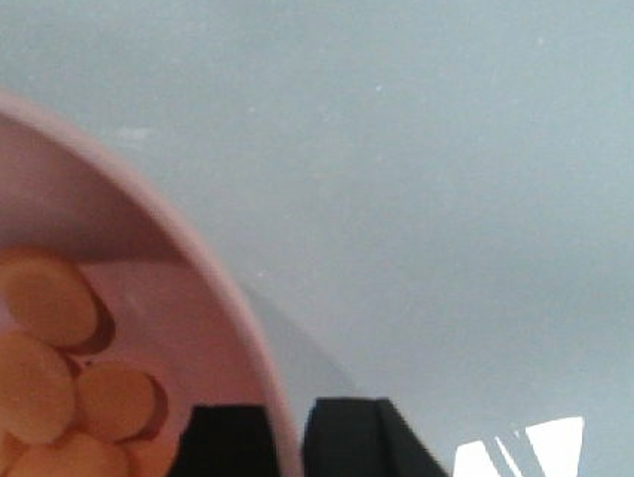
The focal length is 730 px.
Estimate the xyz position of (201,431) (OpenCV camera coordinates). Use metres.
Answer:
(-0.017, 0.028, 0.105)

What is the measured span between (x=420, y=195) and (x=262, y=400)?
0.183 feet

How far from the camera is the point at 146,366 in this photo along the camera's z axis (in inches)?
6.32

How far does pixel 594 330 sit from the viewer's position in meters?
0.16

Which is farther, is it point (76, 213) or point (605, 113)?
point (605, 113)

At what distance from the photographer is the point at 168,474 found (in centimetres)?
9.5

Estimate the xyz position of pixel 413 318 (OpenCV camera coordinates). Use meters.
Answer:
(0.021, 0.018, 0.161)

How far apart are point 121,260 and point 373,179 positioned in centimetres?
5.7

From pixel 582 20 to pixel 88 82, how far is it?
108 mm

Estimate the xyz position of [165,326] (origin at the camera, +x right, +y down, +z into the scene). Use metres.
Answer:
(-0.033, 0.019, 0.157)

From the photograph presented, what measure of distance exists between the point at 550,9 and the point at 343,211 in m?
0.06

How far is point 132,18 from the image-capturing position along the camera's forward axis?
0.528 feet

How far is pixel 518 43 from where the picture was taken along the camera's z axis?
16.1 centimetres

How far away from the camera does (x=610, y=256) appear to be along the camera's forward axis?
0.16m

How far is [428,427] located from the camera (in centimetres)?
16.3

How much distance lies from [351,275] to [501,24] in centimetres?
6.2

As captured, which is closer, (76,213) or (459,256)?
(76,213)

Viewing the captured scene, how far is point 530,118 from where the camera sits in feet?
0.53

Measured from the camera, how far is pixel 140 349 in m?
0.16

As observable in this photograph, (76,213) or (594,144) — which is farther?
(594,144)
